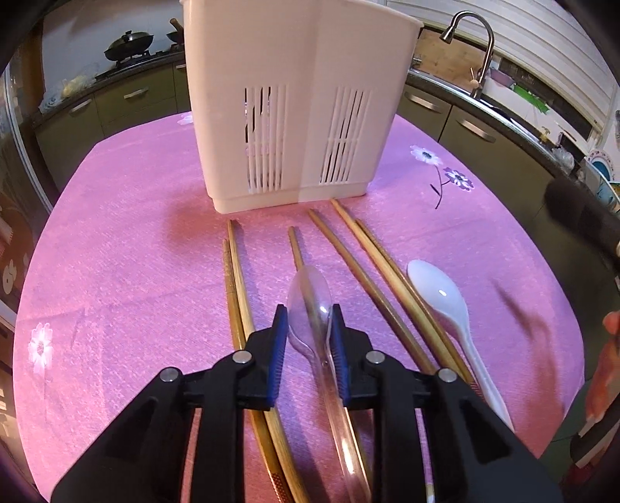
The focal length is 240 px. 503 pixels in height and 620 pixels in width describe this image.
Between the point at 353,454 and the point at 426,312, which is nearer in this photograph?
the point at 353,454

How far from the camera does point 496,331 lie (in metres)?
0.13

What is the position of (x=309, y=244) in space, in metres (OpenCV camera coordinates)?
(0.001, -0.007, 0.166)

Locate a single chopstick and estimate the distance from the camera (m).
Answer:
[295,246], 0.160 m

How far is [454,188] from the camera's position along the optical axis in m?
0.25

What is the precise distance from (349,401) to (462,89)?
1295 mm

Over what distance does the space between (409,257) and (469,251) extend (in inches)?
2.89

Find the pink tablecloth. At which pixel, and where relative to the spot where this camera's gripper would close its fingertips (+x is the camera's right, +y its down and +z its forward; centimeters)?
(128, 240), offset (-14.2, -4.6, 2.0)

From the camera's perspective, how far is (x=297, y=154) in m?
0.15

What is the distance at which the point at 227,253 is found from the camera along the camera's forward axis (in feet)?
0.50

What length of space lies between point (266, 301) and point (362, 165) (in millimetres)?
124

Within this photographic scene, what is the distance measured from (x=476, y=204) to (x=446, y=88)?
0.57 m

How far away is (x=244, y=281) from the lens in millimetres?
143

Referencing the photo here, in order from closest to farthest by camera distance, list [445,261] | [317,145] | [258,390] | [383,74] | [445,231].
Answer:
[258,390], [383,74], [317,145], [445,261], [445,231]

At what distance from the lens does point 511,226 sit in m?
0.22

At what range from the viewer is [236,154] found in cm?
13.6

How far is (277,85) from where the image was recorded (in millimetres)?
107

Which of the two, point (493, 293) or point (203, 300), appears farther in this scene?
point (493, 293)

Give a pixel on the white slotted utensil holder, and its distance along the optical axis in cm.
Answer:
[295,101], 11.8 cm

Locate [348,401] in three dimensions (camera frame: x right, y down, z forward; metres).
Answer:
(0.013, 0.046, 0.063)

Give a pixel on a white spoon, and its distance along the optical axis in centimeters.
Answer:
(442, 298), 14.4 centimeters

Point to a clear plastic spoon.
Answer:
(310, 302)
